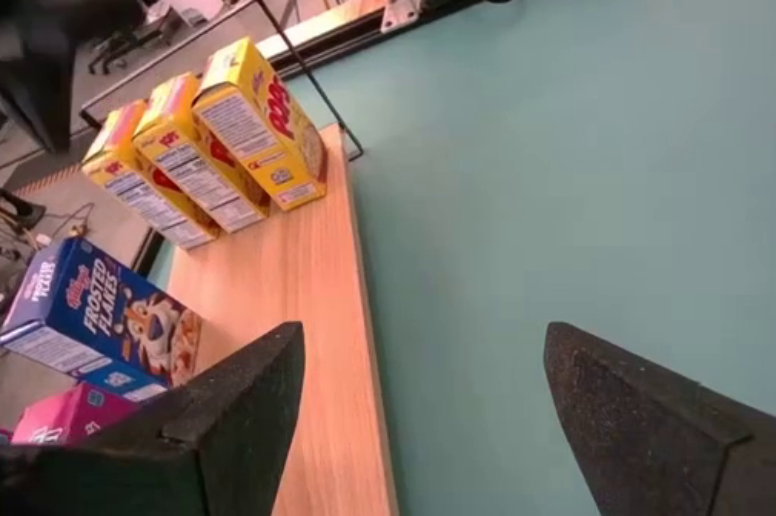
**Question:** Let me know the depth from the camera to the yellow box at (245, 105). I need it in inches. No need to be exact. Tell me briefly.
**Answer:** Maybe 14 inches.

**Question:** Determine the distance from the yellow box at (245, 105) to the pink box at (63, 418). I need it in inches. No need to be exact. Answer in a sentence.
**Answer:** It's about 9 inches.

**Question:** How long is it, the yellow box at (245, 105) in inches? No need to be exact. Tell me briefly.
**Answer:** 5 inches end to end.

